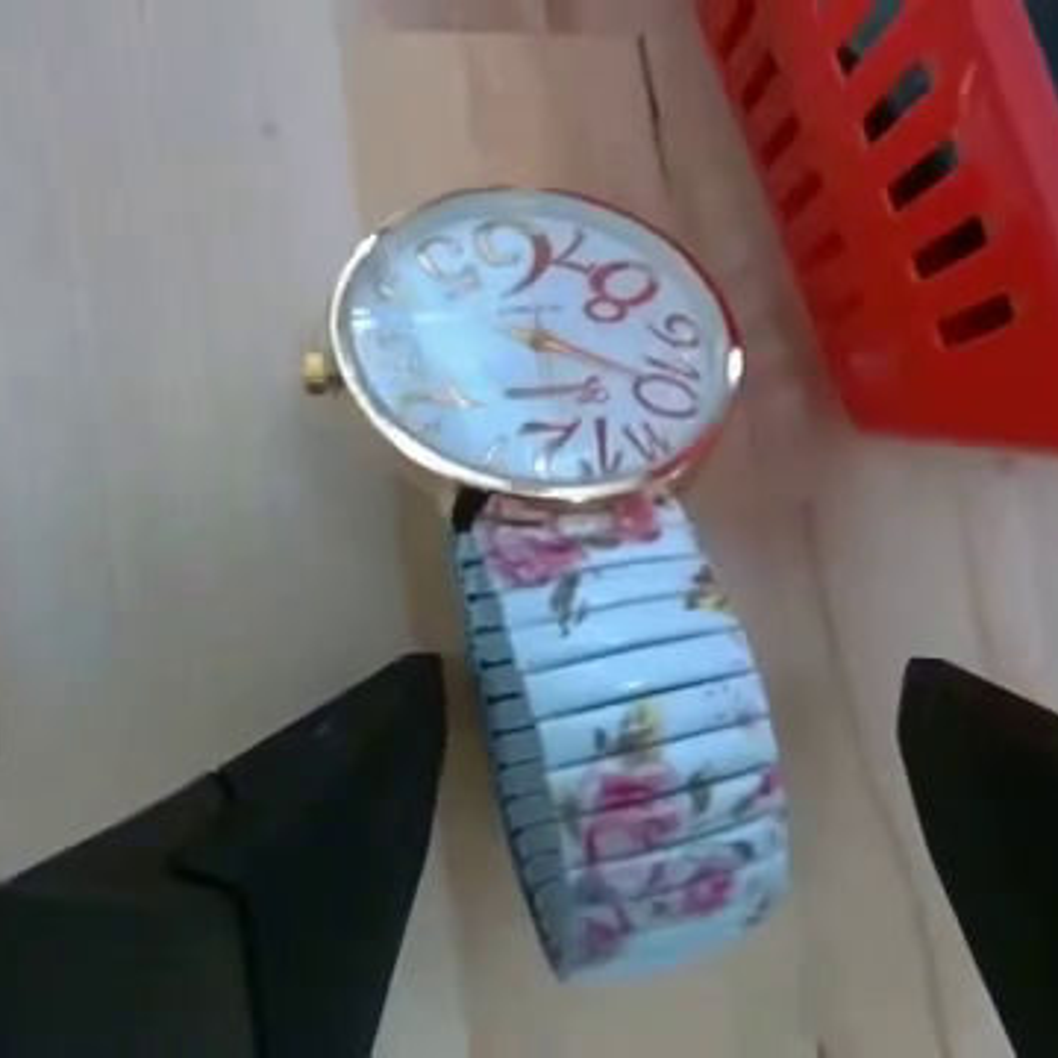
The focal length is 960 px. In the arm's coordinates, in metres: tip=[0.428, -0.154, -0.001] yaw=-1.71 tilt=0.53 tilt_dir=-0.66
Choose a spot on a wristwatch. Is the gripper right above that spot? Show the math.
Wristwatch: pixel (580, 559)
Spot straight below the gripper: (674, 693)
Error right in the image ≈ -0.018 m
Error up in the image ≈ 0.014 m
Image right, in the arm's axes = (cos(yaw), sin(yaw)) = (cos(-1.71), sin(-1.71)) = (-0.139, -0.990)
Image up, in the arm's axes = (-sin(yaw), cos(yaw)) = (0.990, -0.139)
Move = error right × image right + error up × image up = -0.018 × (-0.139, -0.990) + 0.014 × (0.990, -0.139) = (0.016, 0.016) m
Target = tip + move = (0.428, -0.154) + (0.016, 0.016) = (0.444, -0.138) m
Length of the move = √(0.016² + 0.016²) = 0.023 m
Lined up (within 0.02 m)? 0.023 ≥ 0.02, so no
